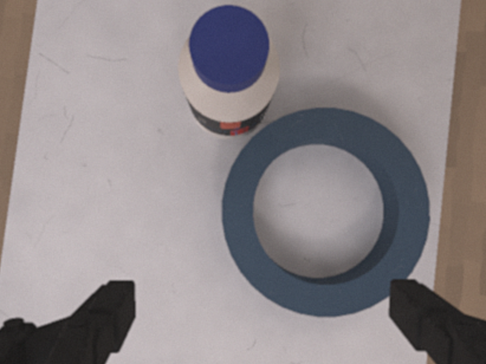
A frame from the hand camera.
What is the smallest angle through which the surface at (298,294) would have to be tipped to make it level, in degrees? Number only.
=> 0
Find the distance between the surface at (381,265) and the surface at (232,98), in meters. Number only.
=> 0.120
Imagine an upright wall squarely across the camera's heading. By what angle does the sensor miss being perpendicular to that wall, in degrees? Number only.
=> 3
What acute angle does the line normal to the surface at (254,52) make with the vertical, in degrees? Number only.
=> 0
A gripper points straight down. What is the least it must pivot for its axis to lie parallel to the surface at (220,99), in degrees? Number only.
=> 26
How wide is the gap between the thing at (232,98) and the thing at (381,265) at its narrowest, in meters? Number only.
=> 0.004
